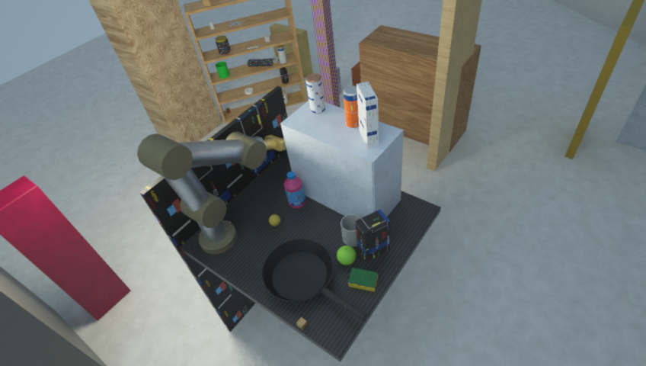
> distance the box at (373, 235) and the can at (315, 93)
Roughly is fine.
~0.5 m
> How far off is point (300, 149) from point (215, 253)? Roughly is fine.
~0.5 m
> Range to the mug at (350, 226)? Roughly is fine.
~1.5 m
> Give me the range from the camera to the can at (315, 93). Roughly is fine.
~1.4 m
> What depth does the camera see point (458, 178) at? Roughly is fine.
~2.6 m
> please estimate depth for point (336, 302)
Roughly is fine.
~1.2 m
